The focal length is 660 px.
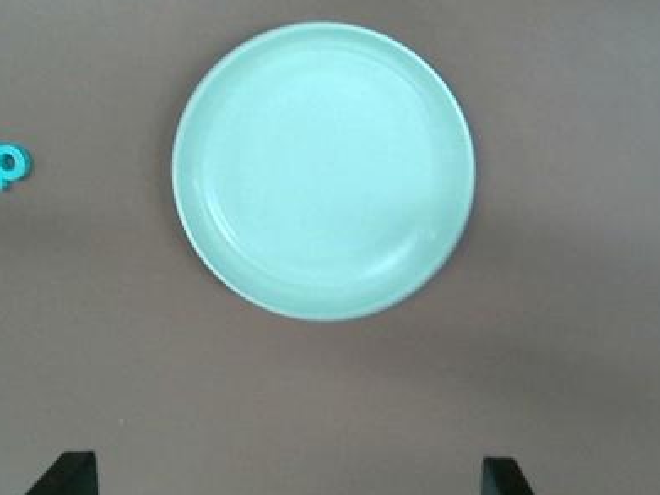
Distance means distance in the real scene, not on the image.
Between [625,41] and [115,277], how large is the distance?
39.2 cm

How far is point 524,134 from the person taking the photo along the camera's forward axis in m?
0.452

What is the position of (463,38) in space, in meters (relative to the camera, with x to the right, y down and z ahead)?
(0.089, -0.140, 0.432)

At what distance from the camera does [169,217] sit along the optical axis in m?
0.462

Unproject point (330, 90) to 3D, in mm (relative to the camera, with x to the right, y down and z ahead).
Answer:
(0, -105, 434)

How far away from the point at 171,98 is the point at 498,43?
22.3 cm

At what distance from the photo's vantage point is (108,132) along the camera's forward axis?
44.4cm

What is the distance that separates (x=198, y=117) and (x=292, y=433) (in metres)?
0.253

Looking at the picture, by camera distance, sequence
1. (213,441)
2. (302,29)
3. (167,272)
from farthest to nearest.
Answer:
(213,441) → (167,272) → (302,29)

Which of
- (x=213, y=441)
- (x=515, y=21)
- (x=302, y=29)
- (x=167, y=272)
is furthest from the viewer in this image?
(x=213, y=441)

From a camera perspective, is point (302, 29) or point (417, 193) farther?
point (417, 193)

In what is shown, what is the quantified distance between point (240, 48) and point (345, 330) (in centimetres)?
21.5

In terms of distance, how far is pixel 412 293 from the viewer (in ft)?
1.581

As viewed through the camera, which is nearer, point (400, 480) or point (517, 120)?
point (517, 120)

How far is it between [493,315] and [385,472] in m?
0.155

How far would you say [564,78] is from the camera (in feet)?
1.449

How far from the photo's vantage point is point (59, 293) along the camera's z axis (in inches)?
18.76

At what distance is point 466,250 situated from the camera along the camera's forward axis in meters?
0.474

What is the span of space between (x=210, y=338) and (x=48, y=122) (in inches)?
7.46

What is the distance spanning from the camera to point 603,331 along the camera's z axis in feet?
1.626

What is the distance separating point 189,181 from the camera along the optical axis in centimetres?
43.5

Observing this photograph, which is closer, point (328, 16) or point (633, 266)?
point (328, 16)

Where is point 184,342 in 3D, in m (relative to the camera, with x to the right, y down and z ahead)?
(-0.108, 0.070, 0.489)
